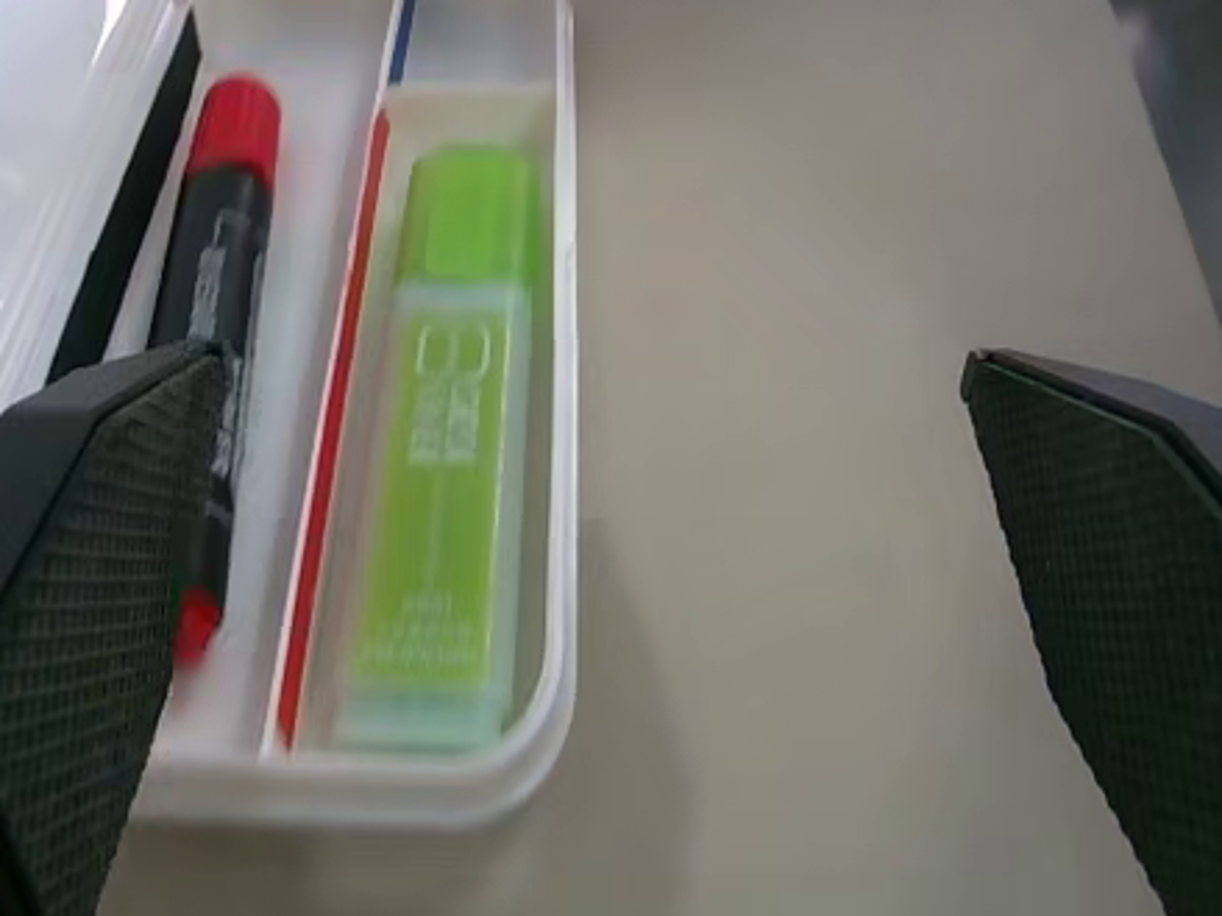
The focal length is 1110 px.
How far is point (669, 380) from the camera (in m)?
0.19
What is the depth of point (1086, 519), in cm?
8.2
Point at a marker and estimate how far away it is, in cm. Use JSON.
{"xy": [210, 288], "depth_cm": 19.5}
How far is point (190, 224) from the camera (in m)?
0.20
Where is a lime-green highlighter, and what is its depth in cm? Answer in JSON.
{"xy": [432, 627], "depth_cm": 15.5}
